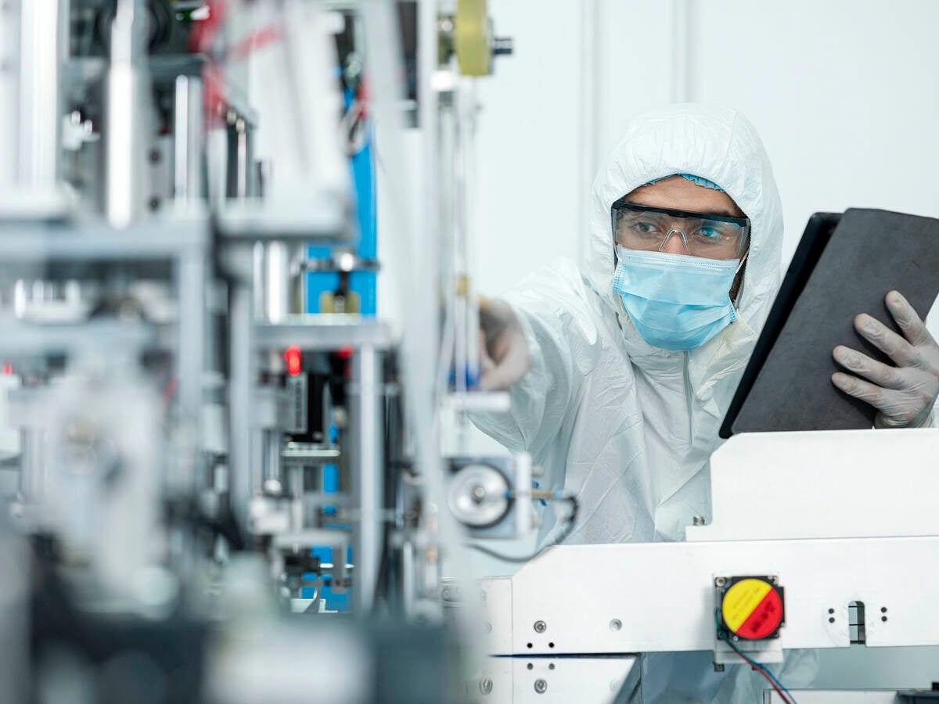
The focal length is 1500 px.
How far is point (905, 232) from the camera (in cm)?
153.6
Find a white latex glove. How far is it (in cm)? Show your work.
Pixel: (501, 346)
Endpoints: (496, 299), (505, 389)
Size in the image = sqrt((505 - 496)**2 + (389 - 299)**2) = 90 px
True size ~ 8.2 cm
Depth = focal length * true size / size in the image = 1500 * 8.2 / 90 = 136.7 cm
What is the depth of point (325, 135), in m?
1.083
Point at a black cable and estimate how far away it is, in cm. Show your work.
Pixel: (541, 550)
Endpoints: (490, 557), (577, 517)
Size in the image = sqrt((577 - 490)**2 + (557 - 517)**2) = 96 px
True size ~ 8.2 cm
Depth = focal length * true size / size in the image = 1500 * 8.2 / 96 = 128.1 cm
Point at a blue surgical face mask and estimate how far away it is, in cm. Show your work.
Pixel: (675, 296)
Endpoints: (613, 280), (736, 314)
Size in the image = sqrt((736 - 613)**2 + (314 - 280)**2) = 128 px
True size ~ 14.5 cm
Depth = focal length * true size / size in the image = 1500 * 14.5 / 128 = 169.9 cm
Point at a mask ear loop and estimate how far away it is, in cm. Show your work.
Pixel: (741, 282)
Endpoints: (734, 308), (746, 249)
Size in the image = sqrt((746 - 734)**2 + (308 - 249)**2) = 60 px
True size ~ 7.0 cm
Depth = focal length * true size / size in the image = 1500 * 7.0 / 60 = 175.0 cm
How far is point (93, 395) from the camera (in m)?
1.083
